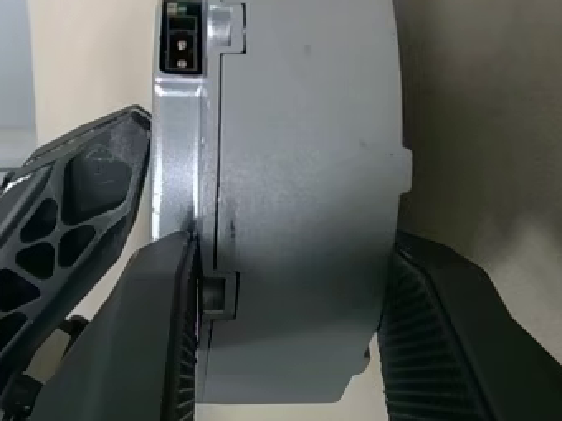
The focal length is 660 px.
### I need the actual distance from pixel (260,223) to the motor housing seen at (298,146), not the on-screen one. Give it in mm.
approx. 11 millimetres

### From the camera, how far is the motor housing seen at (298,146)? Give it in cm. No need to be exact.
approx. 9 centimetres

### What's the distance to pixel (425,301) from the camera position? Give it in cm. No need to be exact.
approx. 8 centimetres

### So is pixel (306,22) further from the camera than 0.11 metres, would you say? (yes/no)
no

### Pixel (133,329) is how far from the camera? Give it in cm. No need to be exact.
approx. 7 centimetres

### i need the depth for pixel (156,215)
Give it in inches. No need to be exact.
approx. 4 inches

